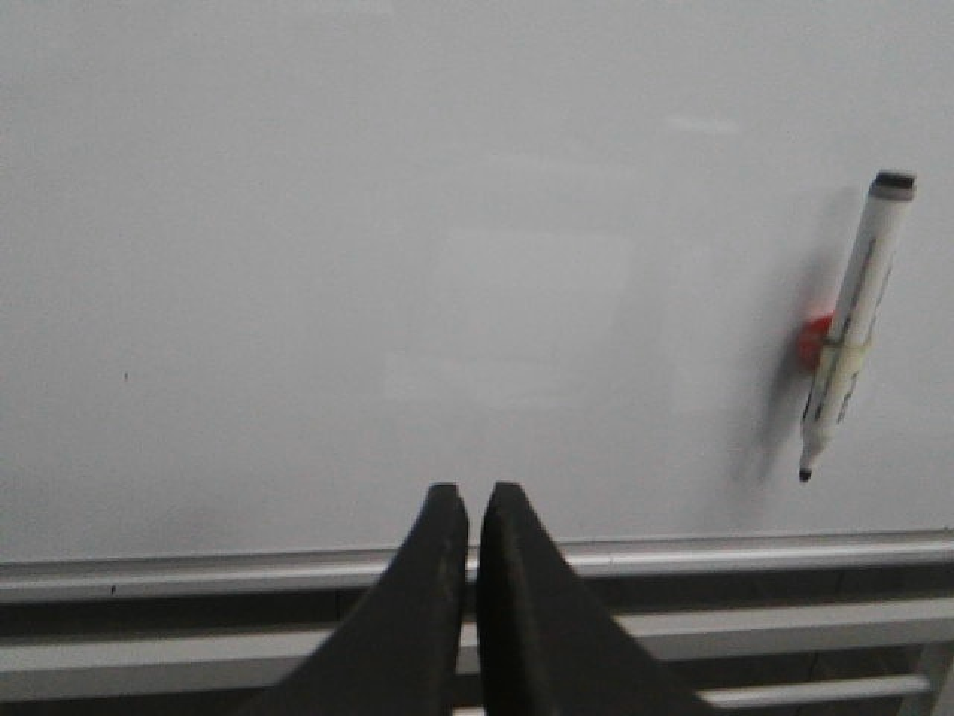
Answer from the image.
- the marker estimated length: 0.13 m
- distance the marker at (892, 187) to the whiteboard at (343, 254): 0.20 m
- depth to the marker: 0.26 m
